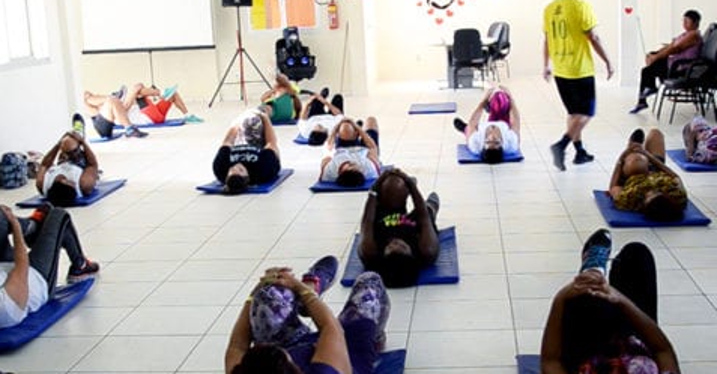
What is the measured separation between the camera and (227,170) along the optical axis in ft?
24.5

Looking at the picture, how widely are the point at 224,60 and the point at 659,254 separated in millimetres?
10223

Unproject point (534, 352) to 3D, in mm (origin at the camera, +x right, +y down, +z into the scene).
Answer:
(705, 663, 3737)

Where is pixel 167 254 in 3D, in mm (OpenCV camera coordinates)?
(-1151, 409, 5688)

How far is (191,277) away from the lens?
203 inches

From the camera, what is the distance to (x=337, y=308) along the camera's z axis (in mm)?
4448

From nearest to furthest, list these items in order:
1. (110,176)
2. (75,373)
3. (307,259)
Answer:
(75,373) < (307,259) < (110,176)

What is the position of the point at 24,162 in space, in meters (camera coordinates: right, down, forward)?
(-2.91, -0.21, 8.27)

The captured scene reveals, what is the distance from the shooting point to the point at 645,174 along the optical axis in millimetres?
5904

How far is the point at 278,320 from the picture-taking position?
10.6 ft

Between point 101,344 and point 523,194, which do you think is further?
point 523,194

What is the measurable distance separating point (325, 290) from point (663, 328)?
148 cm

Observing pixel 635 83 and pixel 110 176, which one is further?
pixel 635 83

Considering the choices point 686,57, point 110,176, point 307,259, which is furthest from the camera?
point 686,57

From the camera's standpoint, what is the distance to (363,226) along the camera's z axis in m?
4.90

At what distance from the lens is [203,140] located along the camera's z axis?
1039 centimetres

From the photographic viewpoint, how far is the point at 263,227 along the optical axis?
20.4 ft

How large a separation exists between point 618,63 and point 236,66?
5965mm

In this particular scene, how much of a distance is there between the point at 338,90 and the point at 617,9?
524cm

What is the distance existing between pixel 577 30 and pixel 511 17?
905cm

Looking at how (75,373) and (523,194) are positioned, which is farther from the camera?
(523,194)

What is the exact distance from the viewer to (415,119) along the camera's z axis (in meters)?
11.1

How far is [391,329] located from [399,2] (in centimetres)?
1297
